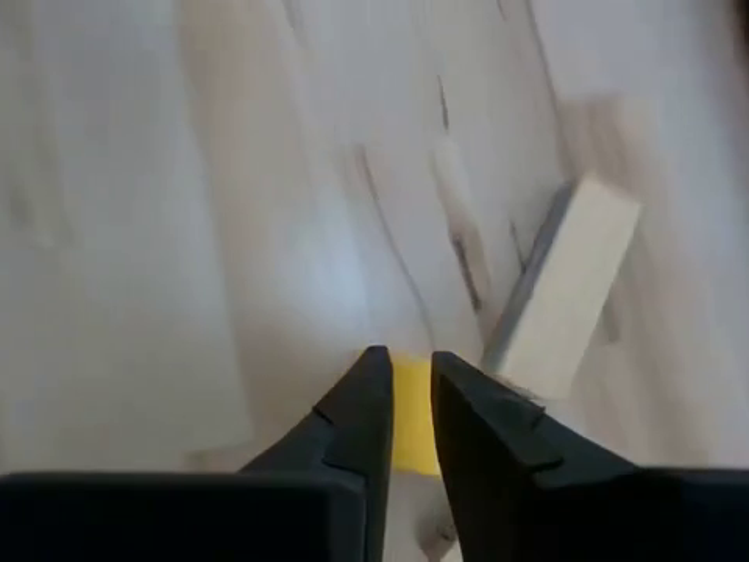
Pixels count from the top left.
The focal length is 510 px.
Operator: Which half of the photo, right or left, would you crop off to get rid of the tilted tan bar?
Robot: Right
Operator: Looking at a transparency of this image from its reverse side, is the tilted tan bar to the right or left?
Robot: Left
